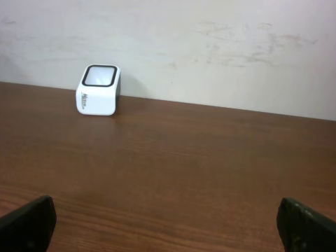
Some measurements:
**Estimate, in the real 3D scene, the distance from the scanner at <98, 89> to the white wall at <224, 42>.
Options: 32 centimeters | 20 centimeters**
32 centimeters

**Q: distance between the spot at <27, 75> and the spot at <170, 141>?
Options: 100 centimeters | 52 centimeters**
52 centimeters

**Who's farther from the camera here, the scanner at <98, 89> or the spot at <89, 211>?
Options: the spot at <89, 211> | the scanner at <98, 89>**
the scanner at <98, 89>

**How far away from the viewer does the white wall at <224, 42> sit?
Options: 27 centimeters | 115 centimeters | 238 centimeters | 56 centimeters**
56 centimeters

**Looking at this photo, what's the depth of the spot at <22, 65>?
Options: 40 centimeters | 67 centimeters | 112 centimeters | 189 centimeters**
67 centimeters

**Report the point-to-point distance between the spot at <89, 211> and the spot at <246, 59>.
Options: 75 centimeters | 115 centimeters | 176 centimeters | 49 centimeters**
49 centimeters

